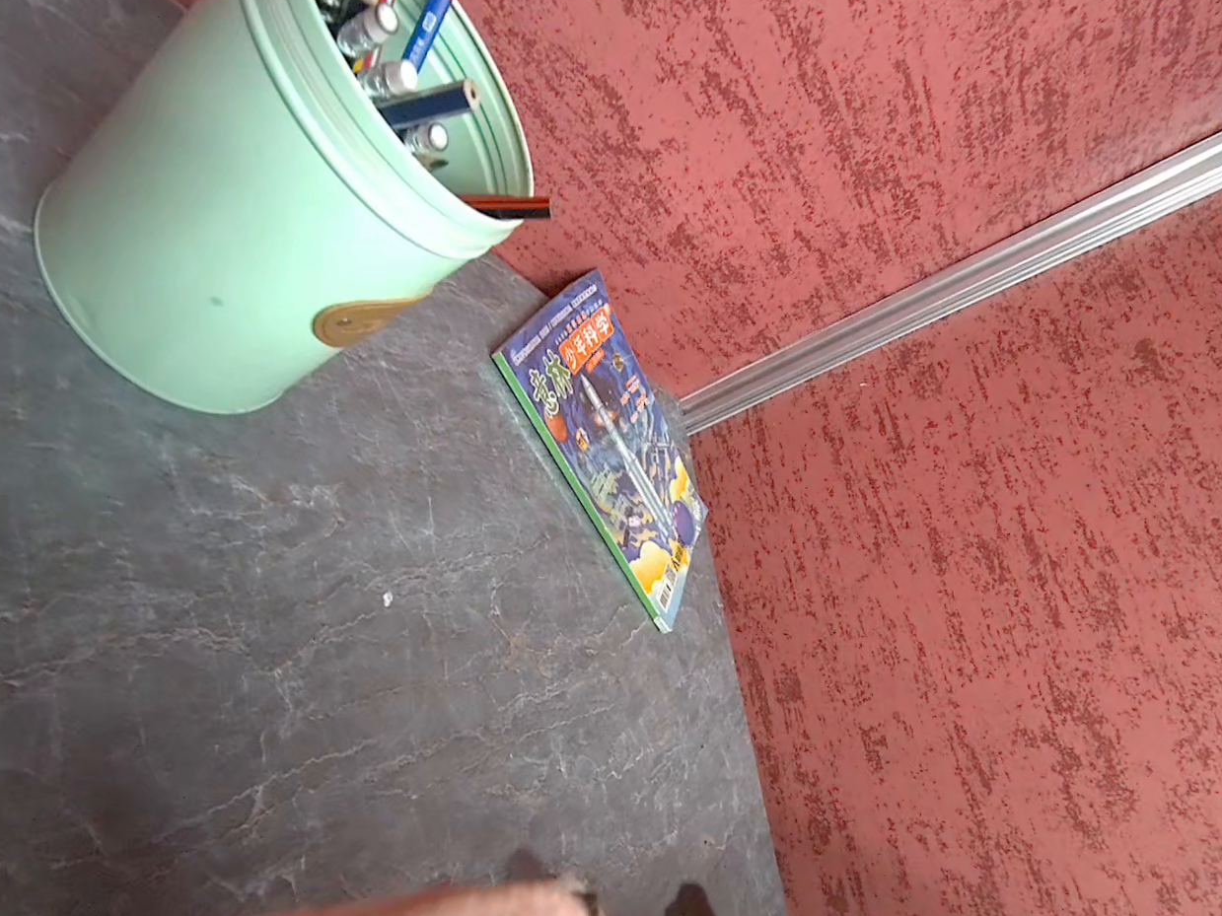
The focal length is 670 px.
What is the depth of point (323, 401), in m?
0.342
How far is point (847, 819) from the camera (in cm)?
68.7
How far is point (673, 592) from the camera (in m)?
0.608
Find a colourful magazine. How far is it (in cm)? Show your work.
Pixel: (570, 368)
Edges: (542, 308), (690, 555)
Size in pixels = sqrt((690 - 542)^2 + (555 - 308)^2) = 288 px
Physical size: about 25.8 cm
Distance = focal length * physical size / size in pixels = 670 * 25.8 / 288 = 60.0 cm
